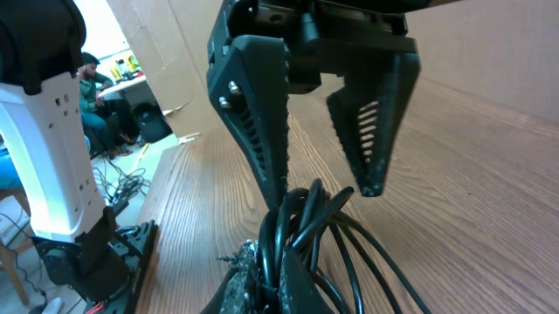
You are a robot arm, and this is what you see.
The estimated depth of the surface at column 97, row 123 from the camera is 312.6 centimeters.
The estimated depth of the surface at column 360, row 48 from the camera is 14.0 centimeters.
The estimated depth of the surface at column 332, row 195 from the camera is 49.6 centimeters.
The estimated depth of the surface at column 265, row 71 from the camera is 11.8 centimeters.
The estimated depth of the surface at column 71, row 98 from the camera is 27.9 centimeters.
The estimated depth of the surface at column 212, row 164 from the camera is 73.6 centimeters.
